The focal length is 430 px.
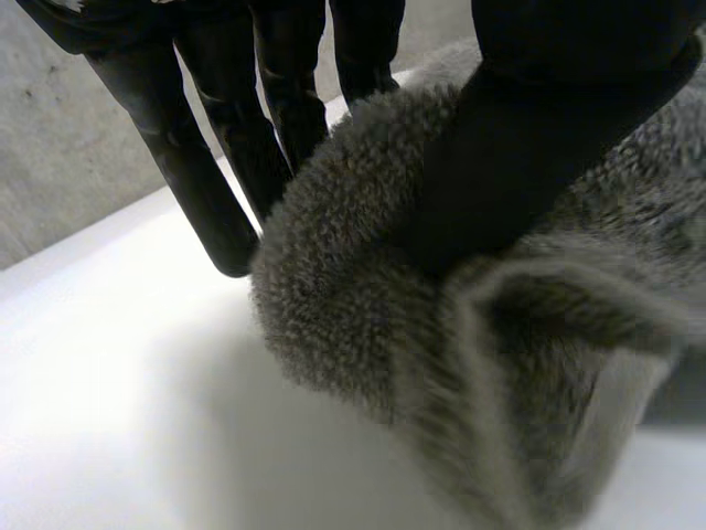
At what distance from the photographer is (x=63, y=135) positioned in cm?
49.6

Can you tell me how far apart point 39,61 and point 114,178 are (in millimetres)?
141

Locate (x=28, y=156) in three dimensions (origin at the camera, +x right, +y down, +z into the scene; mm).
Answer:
(-362, -125, 476)

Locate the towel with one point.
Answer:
(354, 319)

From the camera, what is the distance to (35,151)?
1.575 feet

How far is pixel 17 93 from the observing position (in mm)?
464

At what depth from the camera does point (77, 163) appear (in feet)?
1.674

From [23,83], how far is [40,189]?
0.113 m

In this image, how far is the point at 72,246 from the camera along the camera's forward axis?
1.561 ft

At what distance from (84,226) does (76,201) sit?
0.031 metres

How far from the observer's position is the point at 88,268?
411 mm

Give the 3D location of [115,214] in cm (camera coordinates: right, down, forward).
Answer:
(-29.6, -6.7, 53.4)

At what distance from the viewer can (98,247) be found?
452 millimetres

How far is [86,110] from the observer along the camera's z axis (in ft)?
1.673
